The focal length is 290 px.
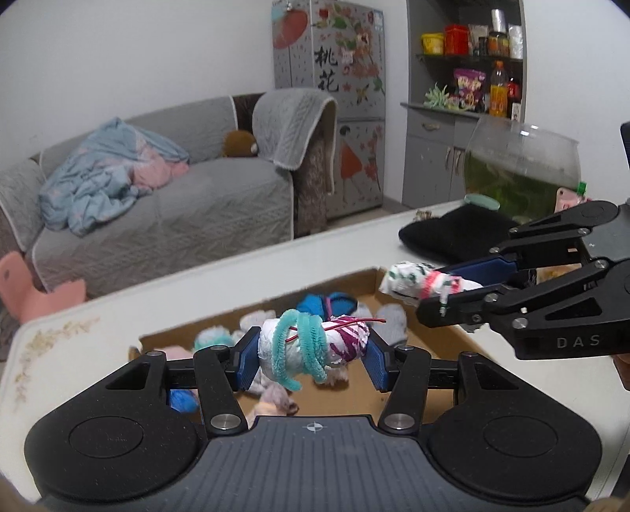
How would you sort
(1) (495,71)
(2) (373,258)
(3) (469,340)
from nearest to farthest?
(3) (469,340) < (2) (373,258) < (1) (495,71)

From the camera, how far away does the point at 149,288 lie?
43.4cm

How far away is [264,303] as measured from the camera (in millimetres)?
334

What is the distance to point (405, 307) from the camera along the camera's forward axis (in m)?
0.341

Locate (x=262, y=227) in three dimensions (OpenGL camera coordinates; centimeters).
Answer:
(-21.7, 16.8, -121.9)

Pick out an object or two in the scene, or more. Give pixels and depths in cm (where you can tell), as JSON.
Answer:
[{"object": "white bench", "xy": [99, 343], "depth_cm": 32.6}, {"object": "glass fish bowl", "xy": [520, 168]}, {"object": "teal pipe cleaner", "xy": [305, 345], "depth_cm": 12.4}, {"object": "black cloth", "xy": [453, 232], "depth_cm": 44.9}, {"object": "open cardboard box", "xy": [429, 335], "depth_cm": 31.1}]

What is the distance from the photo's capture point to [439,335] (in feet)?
0.969

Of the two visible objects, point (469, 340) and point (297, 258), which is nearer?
point (469, 340)

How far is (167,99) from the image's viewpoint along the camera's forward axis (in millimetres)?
1318

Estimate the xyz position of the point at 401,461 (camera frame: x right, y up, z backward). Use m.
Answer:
(0.017, -0.037, -0.045)

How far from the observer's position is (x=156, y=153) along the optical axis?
49.35 inches

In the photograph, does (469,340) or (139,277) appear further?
(139,277)

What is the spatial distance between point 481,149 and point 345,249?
14.68 inches

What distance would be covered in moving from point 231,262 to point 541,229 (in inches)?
17.75

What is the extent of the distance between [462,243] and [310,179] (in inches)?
37.34

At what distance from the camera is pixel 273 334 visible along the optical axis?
127 millimetres

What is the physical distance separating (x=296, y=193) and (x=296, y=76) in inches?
28.40

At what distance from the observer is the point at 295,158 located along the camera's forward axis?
44.98 inches
